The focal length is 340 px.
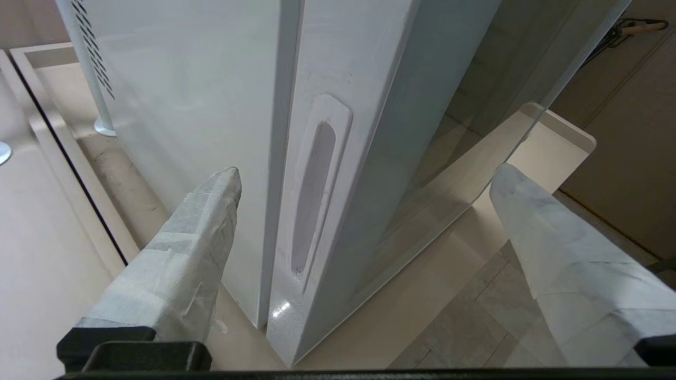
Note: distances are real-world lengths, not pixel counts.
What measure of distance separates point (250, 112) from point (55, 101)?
525mm

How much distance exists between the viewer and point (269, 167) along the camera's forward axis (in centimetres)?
17.9

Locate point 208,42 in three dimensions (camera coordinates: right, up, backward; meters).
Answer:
(-0.062, 0.074, -0.167)

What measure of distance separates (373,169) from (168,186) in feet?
0.977

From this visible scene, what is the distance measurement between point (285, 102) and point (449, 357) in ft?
4.635

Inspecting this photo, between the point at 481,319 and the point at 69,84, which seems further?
the point at 481,319

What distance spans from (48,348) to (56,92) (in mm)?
393

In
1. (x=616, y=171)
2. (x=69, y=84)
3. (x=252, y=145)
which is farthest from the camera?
(x=616, y=171)

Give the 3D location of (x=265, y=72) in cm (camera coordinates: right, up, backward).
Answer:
(-2.9, 5.0, -14.3)

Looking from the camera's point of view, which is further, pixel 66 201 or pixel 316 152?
pixel 66 201

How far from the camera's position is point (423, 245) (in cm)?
46.1

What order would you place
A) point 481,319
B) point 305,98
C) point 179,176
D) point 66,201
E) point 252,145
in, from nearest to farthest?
point 305,98, point 252,145, point 179,176, point 66,201, point 481,319

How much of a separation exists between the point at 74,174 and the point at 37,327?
0.182 metres

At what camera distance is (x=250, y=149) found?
183 mm

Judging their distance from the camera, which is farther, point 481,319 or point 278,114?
point 481,319

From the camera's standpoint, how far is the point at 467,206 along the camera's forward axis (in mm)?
532

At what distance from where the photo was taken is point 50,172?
1.470 ft

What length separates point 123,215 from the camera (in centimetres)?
42.6

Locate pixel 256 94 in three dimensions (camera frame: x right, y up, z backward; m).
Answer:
(-0.036, 0.045, -0.155)

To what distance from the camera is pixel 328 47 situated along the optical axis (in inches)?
4.50

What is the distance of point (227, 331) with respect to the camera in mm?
371

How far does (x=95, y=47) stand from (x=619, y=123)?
2.173 m

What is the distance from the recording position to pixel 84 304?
35.8 centimetres
